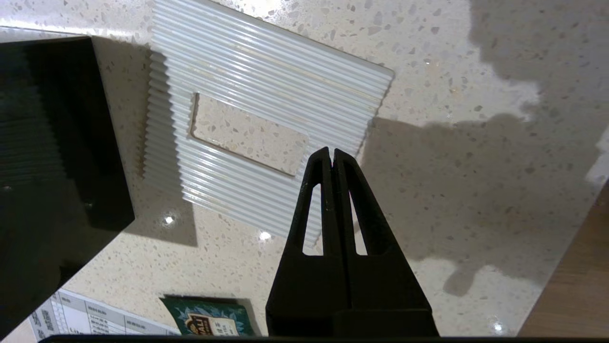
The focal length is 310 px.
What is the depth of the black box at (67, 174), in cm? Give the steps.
Real span ~ 13.9 cm
Endpoints: (67, 37), (67, 281)
Span in pixels = 281 - 37 = 244 px
Distance = focal length * real span / span in pixels = 310 * 13.9 / 244 = 17.7 cm
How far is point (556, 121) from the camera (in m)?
0.15
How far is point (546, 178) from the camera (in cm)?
16.3
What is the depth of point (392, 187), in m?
0.18
